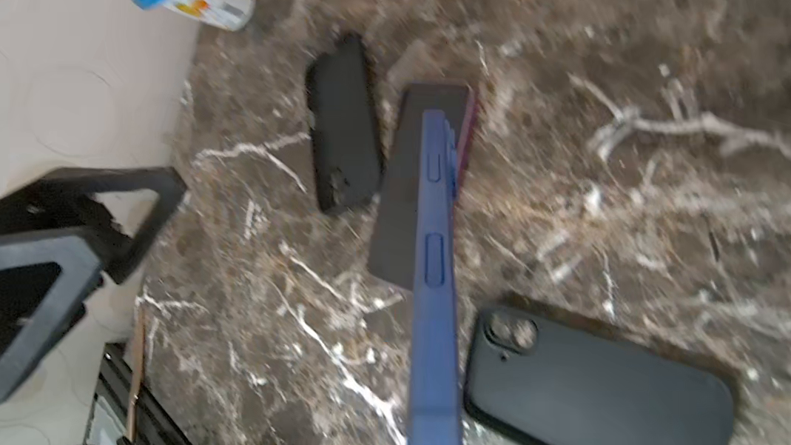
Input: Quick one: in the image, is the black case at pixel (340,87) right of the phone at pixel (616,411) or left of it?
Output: left
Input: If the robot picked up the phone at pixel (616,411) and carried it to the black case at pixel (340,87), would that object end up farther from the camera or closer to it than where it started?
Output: farther
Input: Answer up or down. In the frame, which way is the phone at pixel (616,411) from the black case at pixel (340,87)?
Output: down
